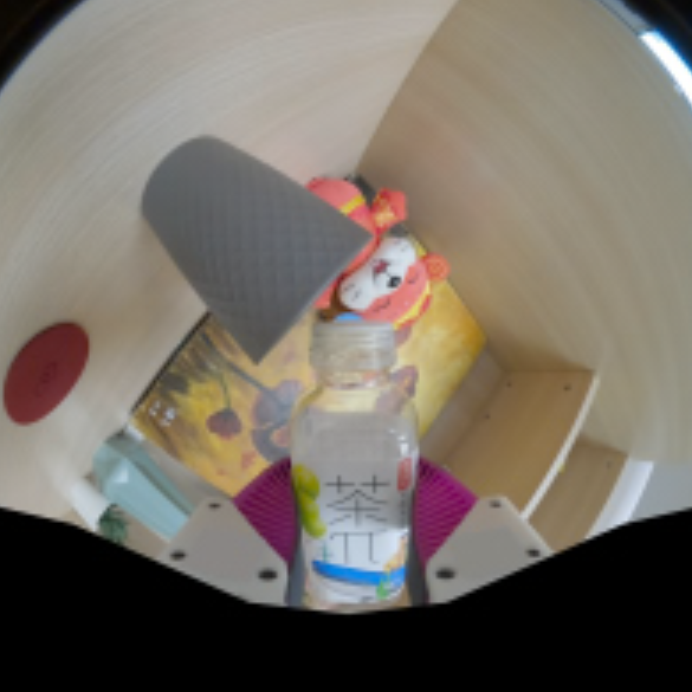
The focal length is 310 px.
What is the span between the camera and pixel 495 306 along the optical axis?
482 millimetres

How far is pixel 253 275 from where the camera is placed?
112 mm

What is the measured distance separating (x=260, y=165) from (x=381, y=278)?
23.8 cm

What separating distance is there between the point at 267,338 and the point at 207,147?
0.100m

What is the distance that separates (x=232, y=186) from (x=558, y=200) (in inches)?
12.26

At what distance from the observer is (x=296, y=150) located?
229 millimetres

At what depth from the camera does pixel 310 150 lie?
0.824 feet

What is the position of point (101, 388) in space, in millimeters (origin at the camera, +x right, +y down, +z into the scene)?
(-235, 44, 225)

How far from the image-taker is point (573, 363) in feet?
1.385

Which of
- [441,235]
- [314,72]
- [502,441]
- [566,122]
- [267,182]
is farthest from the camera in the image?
[502,441]

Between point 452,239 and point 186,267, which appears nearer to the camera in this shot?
point 186,267

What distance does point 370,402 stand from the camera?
0.371 feet

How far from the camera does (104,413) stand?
0.266 metres

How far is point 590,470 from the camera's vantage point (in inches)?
20.57

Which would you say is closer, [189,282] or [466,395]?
[189,282]

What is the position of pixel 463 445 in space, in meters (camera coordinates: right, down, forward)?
(0.237, 0.204, 0.578)

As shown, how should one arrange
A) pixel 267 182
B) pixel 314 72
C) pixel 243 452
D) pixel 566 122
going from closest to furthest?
pixel 267 182, pixel 314 72, pixel 566 122, pixel 243 452

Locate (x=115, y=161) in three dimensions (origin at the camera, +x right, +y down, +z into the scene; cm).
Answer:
(-9.7, -7.5, 8.3)

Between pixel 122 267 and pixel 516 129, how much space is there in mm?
347

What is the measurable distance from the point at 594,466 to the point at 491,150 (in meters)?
0.729

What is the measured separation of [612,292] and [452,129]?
0.269m

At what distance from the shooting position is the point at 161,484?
34.7 centimetres

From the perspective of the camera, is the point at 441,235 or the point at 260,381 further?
the point at 441,235
